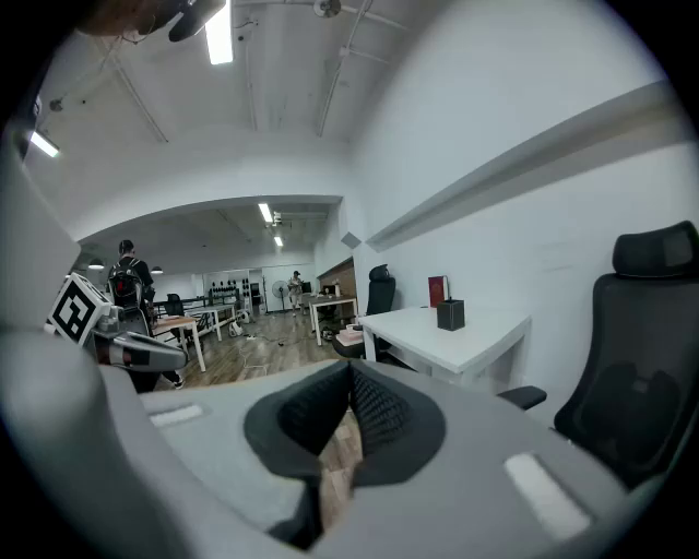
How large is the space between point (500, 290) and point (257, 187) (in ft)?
8.287

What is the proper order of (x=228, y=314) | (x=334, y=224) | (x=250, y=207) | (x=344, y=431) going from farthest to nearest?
1. (x=228, y=314)
2. (x=250, y=207)
3. (x=334, y=224)
4. (x=344, y=431)

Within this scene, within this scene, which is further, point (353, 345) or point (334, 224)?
point (334, 224)

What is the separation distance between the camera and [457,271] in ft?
3.188

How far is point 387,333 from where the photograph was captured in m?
0.732

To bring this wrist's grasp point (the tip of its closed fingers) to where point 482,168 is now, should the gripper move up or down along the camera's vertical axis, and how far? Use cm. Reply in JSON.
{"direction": "up", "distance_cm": 58.9}

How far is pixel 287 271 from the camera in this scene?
18.162 feet

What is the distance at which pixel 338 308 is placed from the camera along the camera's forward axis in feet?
14.331

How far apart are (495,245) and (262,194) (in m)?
2.294

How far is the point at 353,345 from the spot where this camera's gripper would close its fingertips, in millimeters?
1416

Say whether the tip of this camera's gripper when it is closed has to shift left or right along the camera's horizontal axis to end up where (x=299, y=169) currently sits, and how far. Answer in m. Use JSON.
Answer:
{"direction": "left", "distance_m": 0.668}

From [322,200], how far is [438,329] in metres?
2.102

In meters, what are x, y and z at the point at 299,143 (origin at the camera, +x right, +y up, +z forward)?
(-0.726, 1.917, 1.885)

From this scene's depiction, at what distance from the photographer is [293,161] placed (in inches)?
73.18

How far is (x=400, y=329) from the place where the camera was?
75.6cm

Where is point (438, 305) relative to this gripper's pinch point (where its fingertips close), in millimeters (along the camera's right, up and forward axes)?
(389, -62, 559)

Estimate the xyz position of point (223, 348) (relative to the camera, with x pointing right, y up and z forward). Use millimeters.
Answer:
(-2543, -1395, 2645)

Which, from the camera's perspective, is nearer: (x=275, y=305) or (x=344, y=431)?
(x=344, y=431)

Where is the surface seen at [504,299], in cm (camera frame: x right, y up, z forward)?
(80.7, -11.0, 68.0)

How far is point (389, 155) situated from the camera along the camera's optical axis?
1.245m

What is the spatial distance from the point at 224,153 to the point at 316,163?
132.8 cm

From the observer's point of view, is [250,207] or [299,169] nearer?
[299,169]

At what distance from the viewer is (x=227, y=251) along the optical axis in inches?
199.87

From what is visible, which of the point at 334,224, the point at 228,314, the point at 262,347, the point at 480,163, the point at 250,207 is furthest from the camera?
the point at 228,314

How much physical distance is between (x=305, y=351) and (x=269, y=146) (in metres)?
3.124

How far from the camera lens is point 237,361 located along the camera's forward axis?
82.95 inches

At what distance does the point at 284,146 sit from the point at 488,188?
7.975ft
